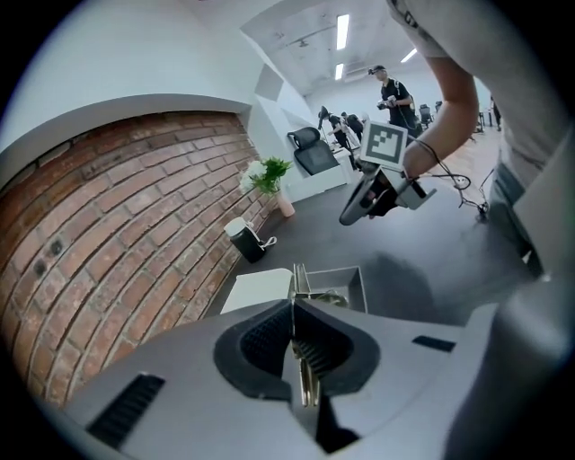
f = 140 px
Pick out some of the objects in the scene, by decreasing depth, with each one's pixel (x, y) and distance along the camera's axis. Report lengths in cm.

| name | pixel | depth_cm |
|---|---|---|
| black office chair | [313, 154] | 92.5 |
| pink vase | [286, 207] | 62.2 |
| green leafy plant | [265, 175] | 49.4 |
| gray open box | [348, 282] | 23.6 |

